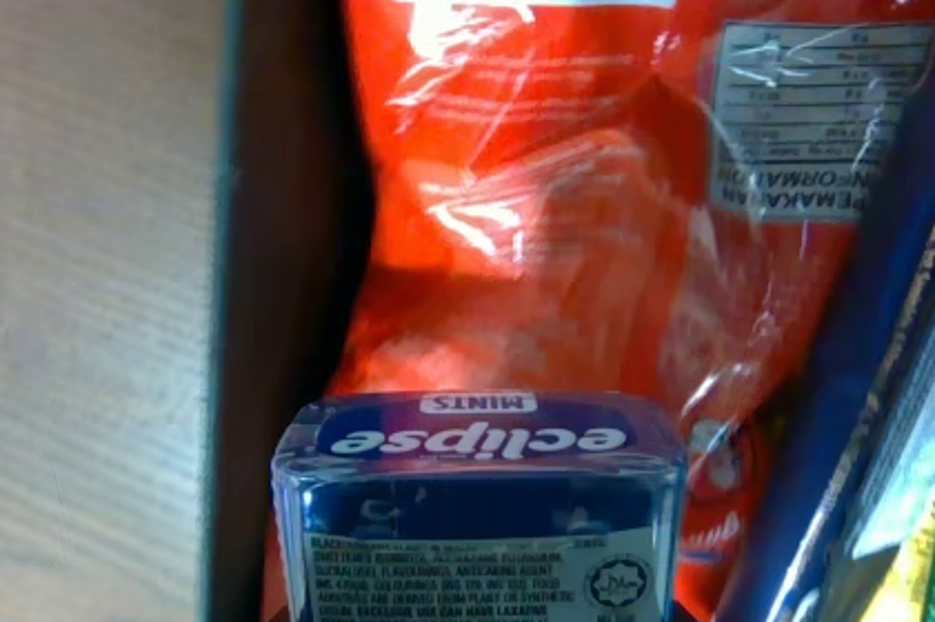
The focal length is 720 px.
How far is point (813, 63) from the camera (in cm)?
10.6
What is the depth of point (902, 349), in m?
0.099
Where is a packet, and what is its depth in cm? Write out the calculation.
Location: (480, 505)
Opposite edges: (288, 592), (668, 595)
Size in the image = sqrt((668 - 288)**2 + (595 - 592)**2) = 380 px
True size ~ 3.7 cm
Depth = focal length * true size / size in the image = 720 * 3.7 / 380 = 7.0 cm
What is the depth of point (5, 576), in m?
0.246
